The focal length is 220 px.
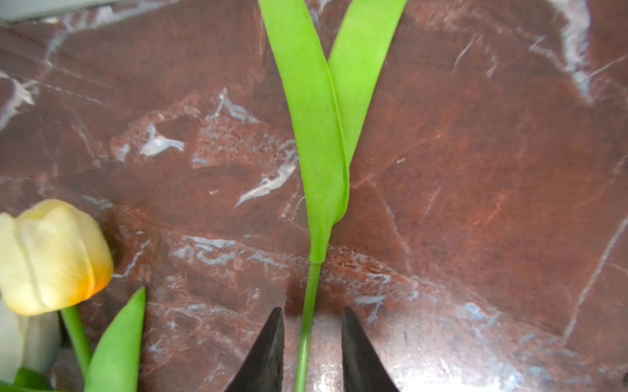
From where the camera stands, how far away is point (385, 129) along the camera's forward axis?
90mm

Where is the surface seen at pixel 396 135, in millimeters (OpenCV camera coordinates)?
(34, -23, 90)

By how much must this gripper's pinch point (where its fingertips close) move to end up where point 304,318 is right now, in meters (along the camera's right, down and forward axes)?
(-0.003, 0.002, 0.006)

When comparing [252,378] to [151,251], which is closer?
[252,378]

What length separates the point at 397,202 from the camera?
0.091 meters

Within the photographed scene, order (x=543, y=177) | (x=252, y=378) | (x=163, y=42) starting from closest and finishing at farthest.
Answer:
1. (x=252, y=378)
2. (x=543, y=177)
3. (x=163, y=42)

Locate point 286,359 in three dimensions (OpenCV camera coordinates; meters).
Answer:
(-0.013, 0.072, 0.103)

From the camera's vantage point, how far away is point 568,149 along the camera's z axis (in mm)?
80

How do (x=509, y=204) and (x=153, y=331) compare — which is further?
(x=153, y=331)

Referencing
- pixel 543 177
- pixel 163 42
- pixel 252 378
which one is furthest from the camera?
pixel 163 42

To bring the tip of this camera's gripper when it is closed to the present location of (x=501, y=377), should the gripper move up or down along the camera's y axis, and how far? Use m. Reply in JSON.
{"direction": "down", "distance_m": 0.017}

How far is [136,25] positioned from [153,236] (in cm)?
9.8

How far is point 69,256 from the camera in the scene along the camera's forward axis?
9.3cm

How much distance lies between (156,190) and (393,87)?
4.74 inches

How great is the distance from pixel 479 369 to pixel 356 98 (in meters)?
0.114

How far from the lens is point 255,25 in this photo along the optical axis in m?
0.098

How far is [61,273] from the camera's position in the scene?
9.1 cm

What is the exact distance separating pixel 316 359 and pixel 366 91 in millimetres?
112

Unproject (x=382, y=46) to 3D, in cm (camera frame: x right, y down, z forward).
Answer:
(2.7, -5.5, 8.6)

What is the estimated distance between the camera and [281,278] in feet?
0.333

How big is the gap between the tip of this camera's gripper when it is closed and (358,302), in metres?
0.022

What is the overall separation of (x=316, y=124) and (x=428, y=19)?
0.057m

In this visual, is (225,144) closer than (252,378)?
No

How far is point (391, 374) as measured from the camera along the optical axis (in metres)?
0.095

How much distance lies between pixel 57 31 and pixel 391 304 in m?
0.212

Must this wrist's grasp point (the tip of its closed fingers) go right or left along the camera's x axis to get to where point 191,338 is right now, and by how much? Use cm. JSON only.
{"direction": "left", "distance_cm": 6.1}

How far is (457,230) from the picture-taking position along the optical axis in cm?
8.8
